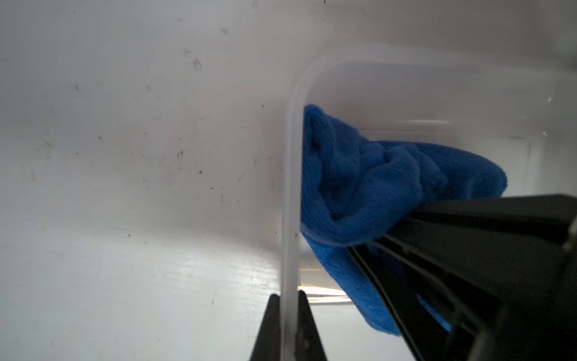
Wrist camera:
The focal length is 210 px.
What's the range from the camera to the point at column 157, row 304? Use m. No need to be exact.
About 0.13 meters.
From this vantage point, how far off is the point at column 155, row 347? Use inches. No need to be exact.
Maybe 5 inches.
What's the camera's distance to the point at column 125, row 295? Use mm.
Approximately 129 millimeters.
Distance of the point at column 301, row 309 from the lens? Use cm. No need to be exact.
Somewhere near 8 centimeters.
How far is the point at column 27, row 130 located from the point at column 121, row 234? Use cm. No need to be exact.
Best guess: 7 centimeters.
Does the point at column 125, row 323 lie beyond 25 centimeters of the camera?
No.
